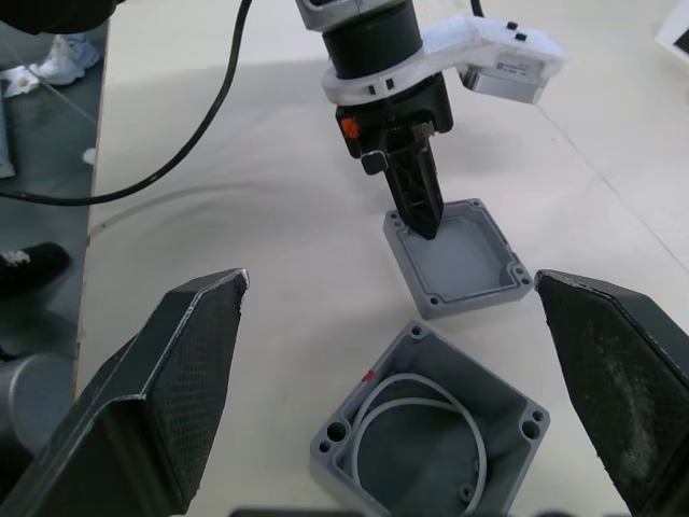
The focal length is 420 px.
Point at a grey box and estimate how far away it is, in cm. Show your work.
Position in the image: (465, 269)
Opposite edges: (401, 267), (507, 244)
Apparent span = sqrt((507 - 401)^2 + (267 - 244)^2) = 108 px
True span ≈ 6.9 cm
Distance from the camera = focal length * true span / apparent span = 420 * 6.9 / 108 = 26.8 cm
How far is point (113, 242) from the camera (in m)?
0.26
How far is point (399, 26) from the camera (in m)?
0.19
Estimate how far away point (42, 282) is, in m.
0.90
